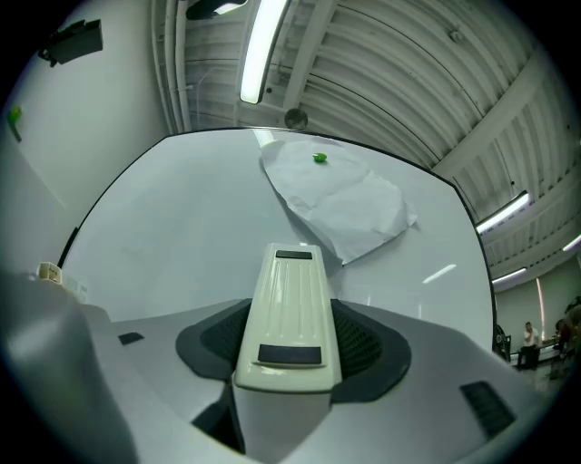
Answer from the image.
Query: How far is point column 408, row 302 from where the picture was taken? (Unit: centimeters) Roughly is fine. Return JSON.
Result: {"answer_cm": 12}
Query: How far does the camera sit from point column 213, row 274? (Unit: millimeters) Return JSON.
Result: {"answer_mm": 138}
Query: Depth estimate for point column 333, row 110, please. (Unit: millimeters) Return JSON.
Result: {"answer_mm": 1062}
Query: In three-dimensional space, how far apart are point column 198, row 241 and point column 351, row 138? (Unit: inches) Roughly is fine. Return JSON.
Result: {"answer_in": 66}
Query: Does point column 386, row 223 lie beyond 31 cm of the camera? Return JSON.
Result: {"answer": false}
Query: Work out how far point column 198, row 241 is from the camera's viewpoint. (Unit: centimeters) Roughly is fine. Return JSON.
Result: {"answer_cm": 16}
